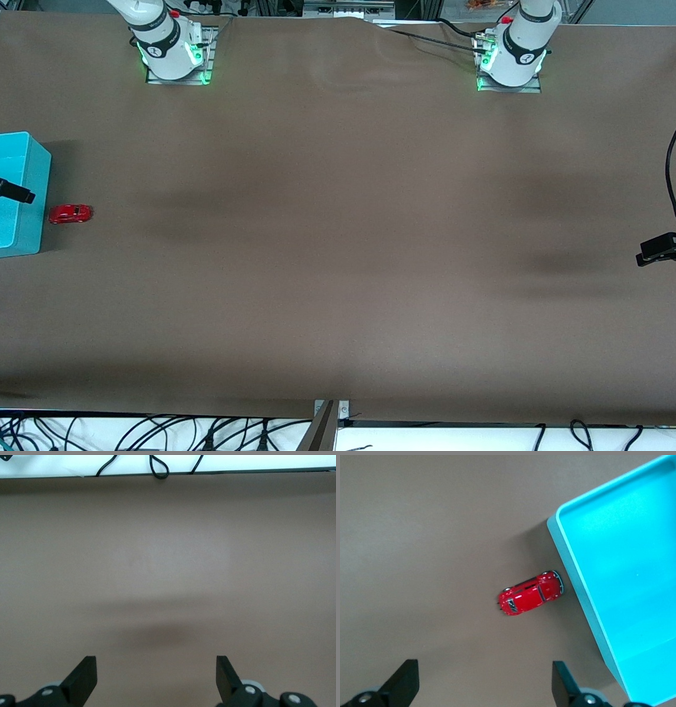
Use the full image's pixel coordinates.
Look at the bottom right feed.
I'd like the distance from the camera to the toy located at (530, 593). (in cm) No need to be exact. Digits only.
36
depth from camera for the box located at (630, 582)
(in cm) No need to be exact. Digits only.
41
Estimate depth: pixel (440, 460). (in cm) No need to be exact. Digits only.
34
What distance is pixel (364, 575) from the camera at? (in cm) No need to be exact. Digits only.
37
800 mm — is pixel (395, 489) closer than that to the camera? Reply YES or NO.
YES
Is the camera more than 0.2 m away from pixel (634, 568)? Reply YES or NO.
YES
